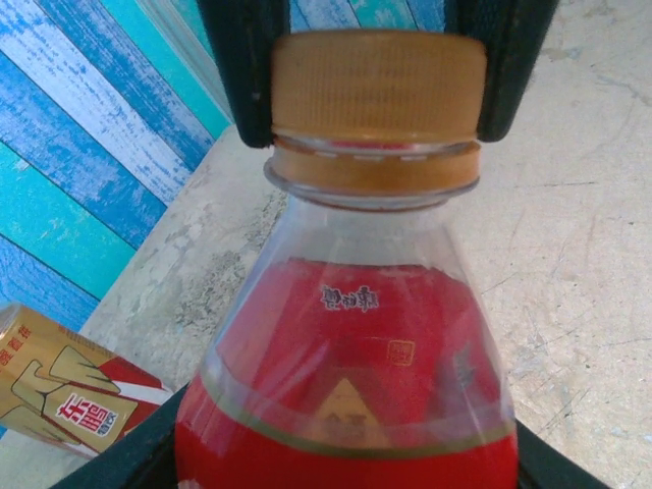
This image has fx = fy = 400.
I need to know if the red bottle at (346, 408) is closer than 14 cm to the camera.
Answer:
yep
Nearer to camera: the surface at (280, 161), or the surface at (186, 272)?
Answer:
the surface at (280, 161)
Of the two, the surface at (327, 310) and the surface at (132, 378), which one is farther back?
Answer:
the surface at (132, 378)
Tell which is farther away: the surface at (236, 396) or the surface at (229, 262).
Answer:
the surface at (229, 262)
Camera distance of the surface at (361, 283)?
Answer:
6.8 cm
